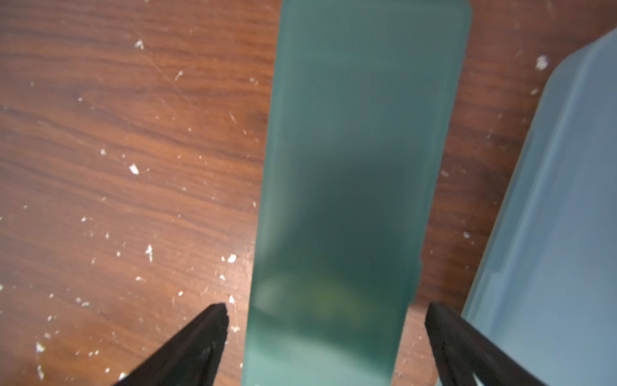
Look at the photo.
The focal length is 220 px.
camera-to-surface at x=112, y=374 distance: 16 centimetres
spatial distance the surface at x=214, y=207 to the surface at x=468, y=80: 15 centimetres
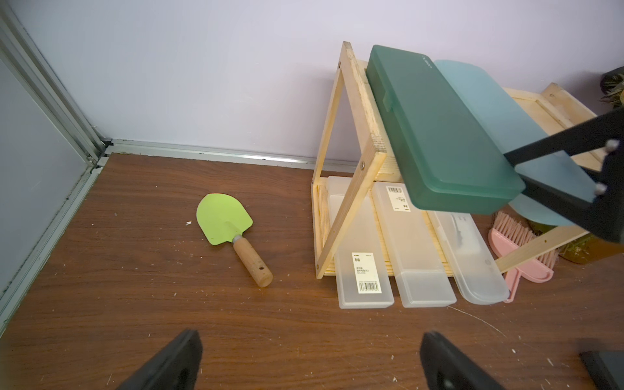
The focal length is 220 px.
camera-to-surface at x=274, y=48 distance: 33 centimetres
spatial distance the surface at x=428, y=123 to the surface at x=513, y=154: 6 centimetres
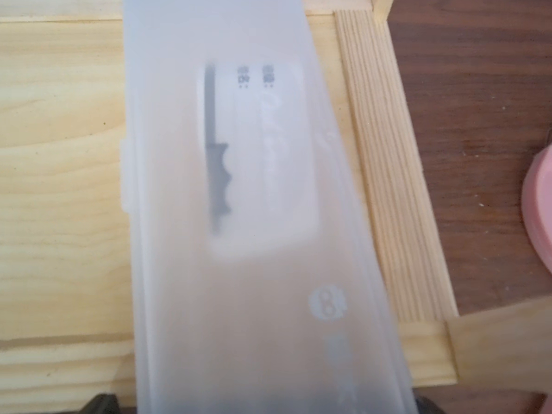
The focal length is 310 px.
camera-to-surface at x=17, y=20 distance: 16 centimetres
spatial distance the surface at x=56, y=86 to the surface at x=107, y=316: 10 centimetres
